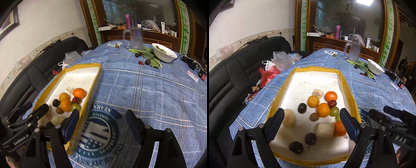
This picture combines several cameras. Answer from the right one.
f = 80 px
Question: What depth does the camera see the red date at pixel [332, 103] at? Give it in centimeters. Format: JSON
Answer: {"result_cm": 19.8}

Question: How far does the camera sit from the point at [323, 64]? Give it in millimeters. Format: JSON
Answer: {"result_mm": 389}

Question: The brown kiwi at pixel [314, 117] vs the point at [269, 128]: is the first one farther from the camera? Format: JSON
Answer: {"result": true}

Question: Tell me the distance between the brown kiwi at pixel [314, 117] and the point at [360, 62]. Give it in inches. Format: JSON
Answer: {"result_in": 20.5}

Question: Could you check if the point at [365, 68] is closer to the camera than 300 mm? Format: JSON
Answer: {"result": false}

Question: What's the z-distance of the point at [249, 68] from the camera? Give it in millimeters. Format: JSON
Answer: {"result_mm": 642}

